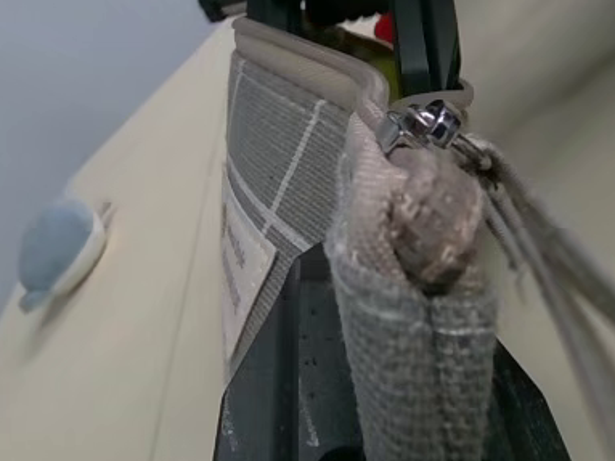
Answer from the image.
(1) Which one's nearer, the point at <180, 460> or the point at <599, 57>? Tell me briefly.
Solution: The point at <599, 57>, I think.
(2) Which one's nearer, the point at <185, 336> or the point at <243, 405>? Tell me briefly.
Solution: The point at <243, 405>, I think.
(3) Which one's nearer, the point at <196, 373> or the point at <342, 71>? Tell me briefly.
Solution: The point at <342, 71>, I think.
(4) Compute the depth of the point at <590, 21> in camera coordinates. Answer in mm. Roughly is fine. Tell me briefly.
Solution: Looks like 237 millimetres.
(5) Between the point at <185, 336> and the point at <196, 373>, how far is it, in mm? Roughly is fine. Answer in a sentence.
Solution: It's about 37 millimetres.
(6) What's the as-the-crow-flies distance from the point at <243, 405> to the point at <180, 460>, in mm? Roughly is fine. Tell me briefly.
Solution: Straight line: 235 millimetres.
(7) Please give distance of the point at <590, 21> from the point at <599, 57>. Answer in mm. Roughly is fine. Tell me briefly.
Solution: Around 25 millimetres.
